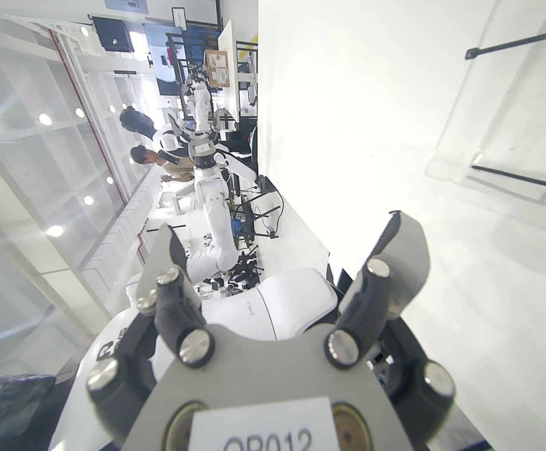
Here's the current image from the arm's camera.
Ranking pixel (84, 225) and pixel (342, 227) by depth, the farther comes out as pixel (84, 225).
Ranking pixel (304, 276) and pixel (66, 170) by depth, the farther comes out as pixel (66, 170).
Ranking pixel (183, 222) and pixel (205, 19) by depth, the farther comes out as pixel (183, 222).
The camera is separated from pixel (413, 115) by 0.18 metres.
